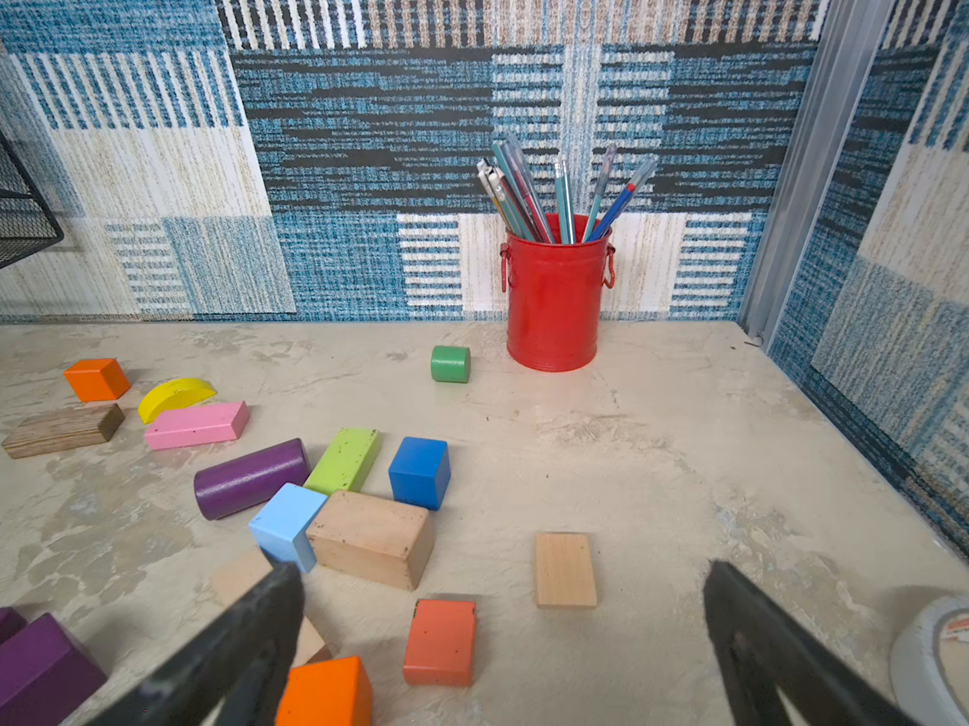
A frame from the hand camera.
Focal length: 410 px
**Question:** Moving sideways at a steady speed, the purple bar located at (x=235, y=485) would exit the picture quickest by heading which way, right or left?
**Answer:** Left

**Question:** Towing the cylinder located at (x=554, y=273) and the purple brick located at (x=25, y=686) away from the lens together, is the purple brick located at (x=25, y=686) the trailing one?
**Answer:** Yes

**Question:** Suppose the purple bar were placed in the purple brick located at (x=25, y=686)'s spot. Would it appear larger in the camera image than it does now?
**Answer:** Yes

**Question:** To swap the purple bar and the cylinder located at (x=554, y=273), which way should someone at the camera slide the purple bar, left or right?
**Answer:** Right

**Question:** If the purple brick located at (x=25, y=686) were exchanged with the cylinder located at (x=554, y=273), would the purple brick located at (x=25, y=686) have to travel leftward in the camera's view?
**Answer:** No

